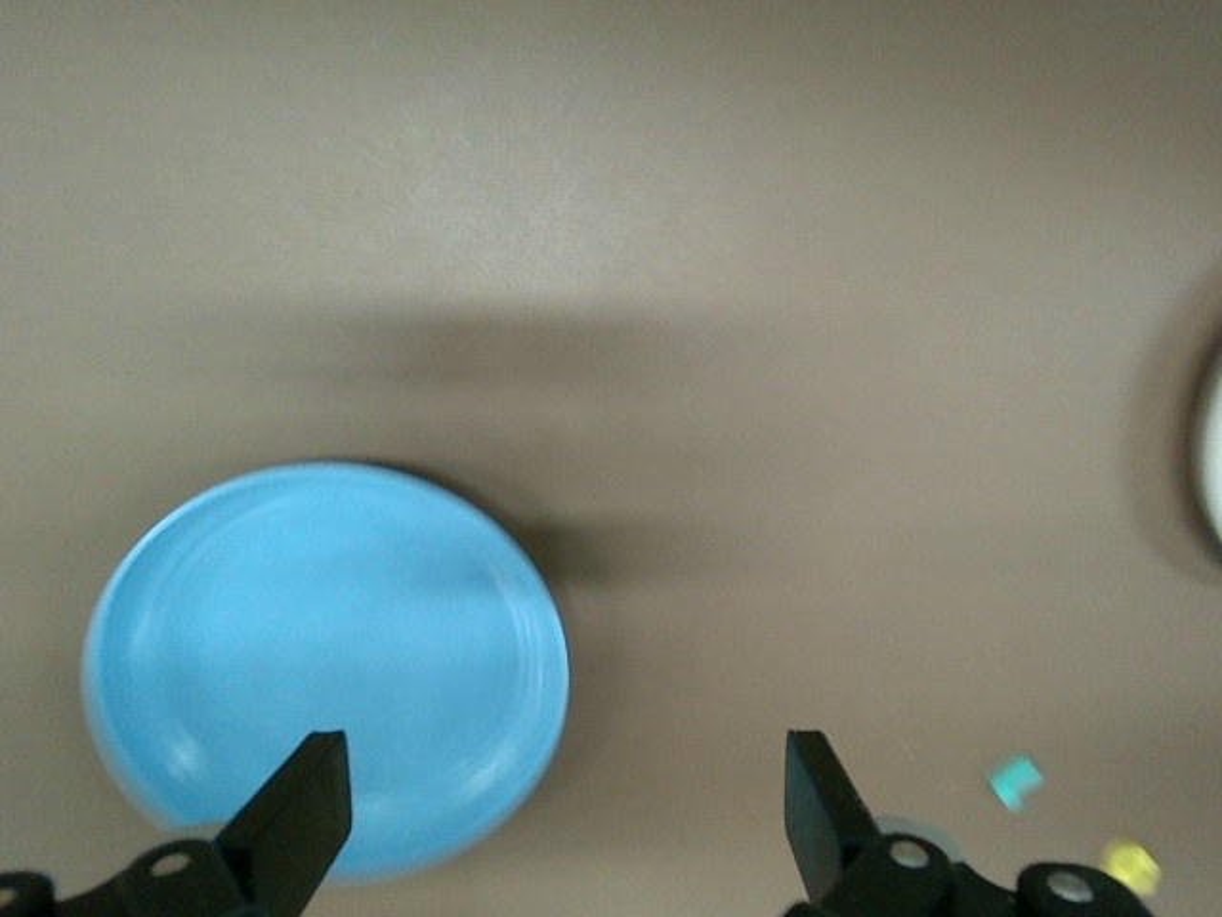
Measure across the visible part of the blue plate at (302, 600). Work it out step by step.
Actual span ≈ 19.9 cm
Edge pixels: (103, 592), (559, 734)
Apparent span = √((559 − 103)² + (734 − 592)²) = 478 px
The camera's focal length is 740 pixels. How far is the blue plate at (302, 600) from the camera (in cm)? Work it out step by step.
Depth = focal length × actual span / apparent span = 740 × 19.9 / 478 = 30.8 cm
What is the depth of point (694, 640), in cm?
36.6
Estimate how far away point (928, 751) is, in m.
0.403
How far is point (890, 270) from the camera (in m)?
0.336
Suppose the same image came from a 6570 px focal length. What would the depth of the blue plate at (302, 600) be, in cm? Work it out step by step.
Depth = focal length × actual span / apparent span = 6570 × 19.9 / 478 = 273.5 cm
